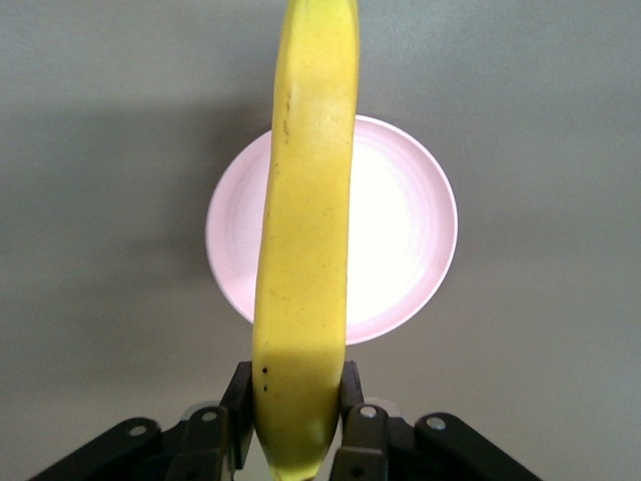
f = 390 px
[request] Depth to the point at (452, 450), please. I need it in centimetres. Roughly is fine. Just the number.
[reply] 10
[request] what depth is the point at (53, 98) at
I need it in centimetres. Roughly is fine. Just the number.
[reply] 27
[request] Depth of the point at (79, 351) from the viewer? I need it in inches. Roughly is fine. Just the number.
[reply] 14
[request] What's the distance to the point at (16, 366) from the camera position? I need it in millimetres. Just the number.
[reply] 360
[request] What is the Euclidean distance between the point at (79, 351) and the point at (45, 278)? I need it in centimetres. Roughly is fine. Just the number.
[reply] 8
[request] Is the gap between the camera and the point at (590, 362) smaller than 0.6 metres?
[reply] Yes
